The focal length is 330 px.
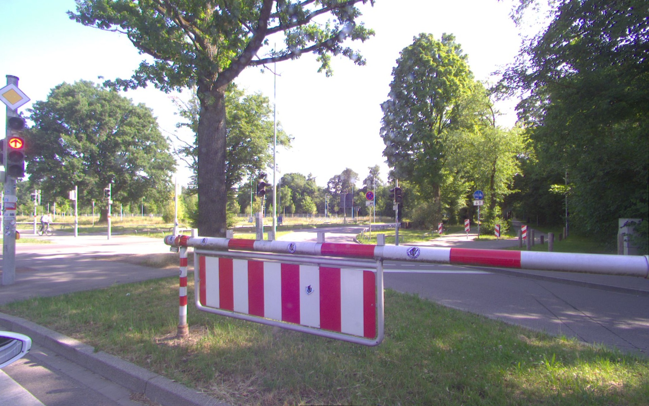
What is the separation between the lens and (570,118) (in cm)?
1023

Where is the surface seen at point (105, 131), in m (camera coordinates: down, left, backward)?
(-9.78, 28.87, -43.60)

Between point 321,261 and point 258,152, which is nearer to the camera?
point 321,261

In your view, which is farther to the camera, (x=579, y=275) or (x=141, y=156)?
(x=141, y=156)

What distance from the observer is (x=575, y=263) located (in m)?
11.3

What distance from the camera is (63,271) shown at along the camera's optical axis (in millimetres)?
8367

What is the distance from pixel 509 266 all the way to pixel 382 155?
28.6 meters

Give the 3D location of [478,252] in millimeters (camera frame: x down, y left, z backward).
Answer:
(1920, -6992, -15158)

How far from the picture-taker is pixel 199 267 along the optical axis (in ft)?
29.5

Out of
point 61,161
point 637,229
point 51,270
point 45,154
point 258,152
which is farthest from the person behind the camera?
point 45,154

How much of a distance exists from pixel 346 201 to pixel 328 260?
4217 centimetres

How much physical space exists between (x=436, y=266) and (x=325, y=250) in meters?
5.95

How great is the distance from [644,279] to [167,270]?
39.7 feet

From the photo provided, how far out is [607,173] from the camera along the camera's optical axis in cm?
1231

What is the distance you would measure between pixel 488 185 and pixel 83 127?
155ft

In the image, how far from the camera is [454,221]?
50246 mm

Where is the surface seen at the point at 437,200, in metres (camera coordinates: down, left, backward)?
(-0.96, -12.75, -37.66)

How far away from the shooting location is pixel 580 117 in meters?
10.1

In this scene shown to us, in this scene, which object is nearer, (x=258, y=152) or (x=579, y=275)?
(x=579, y=275)

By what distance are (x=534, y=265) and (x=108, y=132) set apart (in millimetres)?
51701

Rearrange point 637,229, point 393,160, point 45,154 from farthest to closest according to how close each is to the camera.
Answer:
point 45,154 → point 393,160 → point 637,229

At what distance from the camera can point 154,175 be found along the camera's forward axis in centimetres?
4816

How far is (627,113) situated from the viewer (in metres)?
10.1
